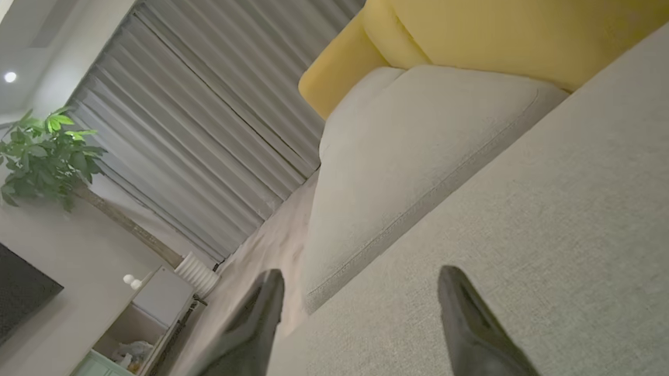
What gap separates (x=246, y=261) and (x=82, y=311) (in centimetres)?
117.8

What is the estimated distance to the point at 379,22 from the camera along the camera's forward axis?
1810mm

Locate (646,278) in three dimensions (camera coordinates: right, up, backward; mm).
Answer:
(159, -45, -180)

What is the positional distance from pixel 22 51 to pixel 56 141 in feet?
2.550

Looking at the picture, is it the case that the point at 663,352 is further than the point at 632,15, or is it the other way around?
the point at 632,15

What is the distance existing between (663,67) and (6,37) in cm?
382.4

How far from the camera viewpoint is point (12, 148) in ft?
9.491

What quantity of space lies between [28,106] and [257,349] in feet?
14.874

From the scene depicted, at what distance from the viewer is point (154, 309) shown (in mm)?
2617

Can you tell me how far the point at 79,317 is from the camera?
257.0 centimetres

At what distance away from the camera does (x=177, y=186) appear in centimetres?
388.4

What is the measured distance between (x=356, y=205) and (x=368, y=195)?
2.9 centimetres

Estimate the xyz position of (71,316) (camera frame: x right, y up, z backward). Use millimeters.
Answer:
(-1773, -862, -2533)

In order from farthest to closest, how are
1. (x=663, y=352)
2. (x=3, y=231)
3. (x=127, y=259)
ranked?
(x=127, y=259)
(x=3, y=231)
(x=663, y=352)

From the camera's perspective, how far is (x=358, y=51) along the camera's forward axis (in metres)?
2.673

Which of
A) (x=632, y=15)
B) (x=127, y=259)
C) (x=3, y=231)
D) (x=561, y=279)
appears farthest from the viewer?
(x=127, y=259)

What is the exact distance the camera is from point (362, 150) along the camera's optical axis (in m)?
0.967

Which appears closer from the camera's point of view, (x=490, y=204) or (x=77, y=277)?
(x=490, y=204)

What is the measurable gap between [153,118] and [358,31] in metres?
2.131

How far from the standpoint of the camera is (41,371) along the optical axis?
2.147 metres

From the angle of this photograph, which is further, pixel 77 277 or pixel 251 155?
pixel 251 155

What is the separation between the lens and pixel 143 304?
101.96 inches

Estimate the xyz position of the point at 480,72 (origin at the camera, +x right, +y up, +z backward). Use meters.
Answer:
(0.302, 0.236, -0.817)
